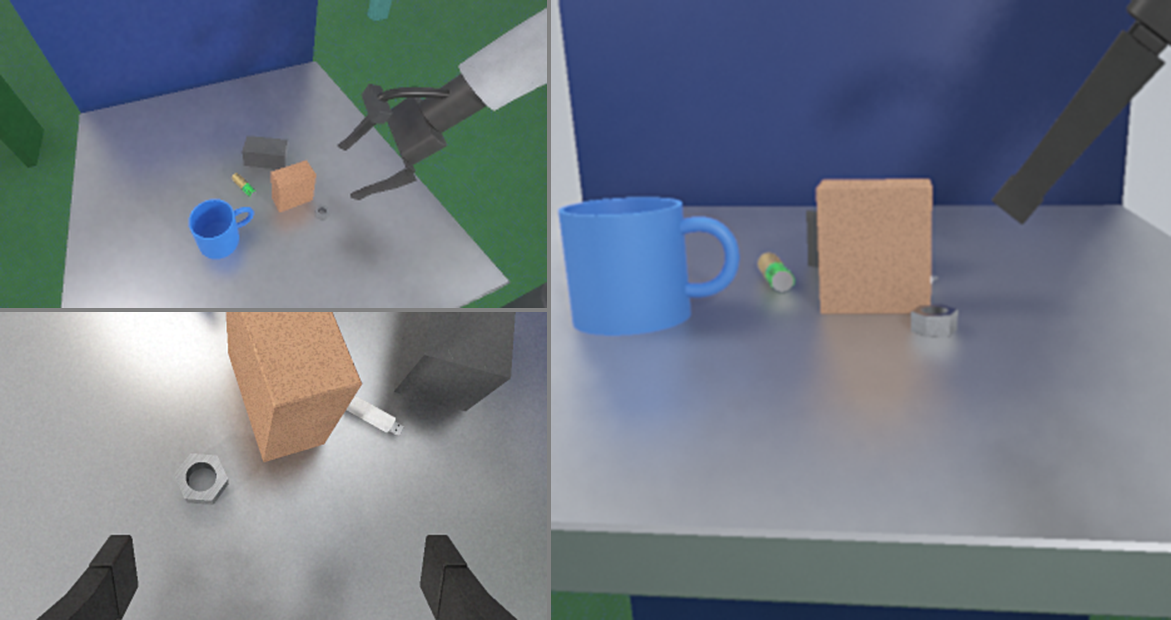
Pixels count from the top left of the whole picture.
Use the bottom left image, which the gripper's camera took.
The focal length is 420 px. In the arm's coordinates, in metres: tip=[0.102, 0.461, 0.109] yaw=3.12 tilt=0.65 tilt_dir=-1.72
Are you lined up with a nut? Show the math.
Nut: pixel (190, 469)
Going straight down, the gripper lands at: (265, 566)
Offset right in the picture ≈ -0.043 m
Offset up in the picture ≈ 0.052 m
Picture right, in the arm's axes = (cos(yaw), sin(yaw)) = (cos(3.12), sin(3.12)) = (-1.000, 0.022)
Picture up, in the arm's axes = (-sin(yaw), cos(yaw)) = (-0.022, -1.000)
Move = offset right × picture right + offset up × picture up = -0.043 × (-1.000, 0.022) + 0.052 × (-0.022, -1.000) = (0.042, -0.053) m
New position = tip + move = (0.102, 0.461) + (0.042, -0.053) = (0.144, 0.408) m
Length of the move = √(0.042² + (-0.053)²) = 0.068 m
Lined up (within 0.02 m)? 0.068 ≥ 0.02, so no
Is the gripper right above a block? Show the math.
Block: pixel (460, 321)
Going straight down, the gripper lands at: (265, 566)
Offset right in the picture ≈ 0.106 m
Offset up in the picture ≈ 0.133 m
Picture right, in the arm's axes = (cos(yaw), sin(yaw)) = (cos(3.12), sin(3.12)) = (-1.000, 0.022)
Picture up, in the arm's axes = (-sin(yaw), cos(yaw)) = (-0.022, -1.000)
Move = offset right × picture right + offset up × picture up = 0.106 × (-1.000, 0.022) + 0.133 × (-0.022, -1.000) = (-0.109, -0.131) m
New position = tip + move = (0.102, 0.461) + (-0.109, -0.131) = (-0.007, 0.330) m
Length of the move = √((-0.109)² + (-0.131)²) = 0.170 m
Lined up (within 0.02 m)? 0.170 ≥ 0.02, so no
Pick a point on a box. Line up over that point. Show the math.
Box: pixel (286, 350)
Going straight down, the gripper lands at: (265, 566)
Offset right in the picture ≈ 0.002 m
Offset up in the picture ≈ 0.086 m
Picture right, in the arm's axes = (cos(yaw), sin(yaw)) = (cos(3.12), sin(3.12)) = (-1.000, 0.022)
Picture up, in the arm's axes = (-sin(yaw), cos(yaw)) = (-0.022, -1.000)
Move = offset right × picture right + offset up × picture up = 0.002 × (-1.000, 0.022) + 0.086 × (-0.022, -1.000) = (-0.004, -0.086) m
New position = tip + move = (0.102, 0.461) + (-0.004, -0.086) = (0.098, 0.375) m
Length of the move = √((-0.004)² + (-0.086)²) = 0.086 m
Already lined up (within 0.02 m)? 0.086 ≥ 0.02, so no
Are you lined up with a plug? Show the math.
Plug: pixel (374, 416)
Going straight down, the gripper lands at: (265, 566)
Offset right in the picture ≈ 0.066 m
Offset up in the picture ≈ 0.089 m
Picture right, in the arm's axes = (cos(yaw), sin(yaw)) = (cos(3.12), sin(3.12)) = (-1.000, 0.022)
Picture up, in the arm's axes = (-sin(yaw), cos(yaw)) = (-0.022, -1.000)
Move = offset right × picture right + offset up × picture up = 0.066 × (-1.000, 0.022) + 0.089 × (-0.022, -1.000) = (-0.068, -0.088) m
New position = tip + move = (0.102, 0.461) + (-0.068, -0.088) = (0.034, 0.373) m
Length of the move = √((-0.068)² + (-0.088)²) = 0.111 m
Lined up (within 0.02 m)? 0.111 ≥ 0.02, so no
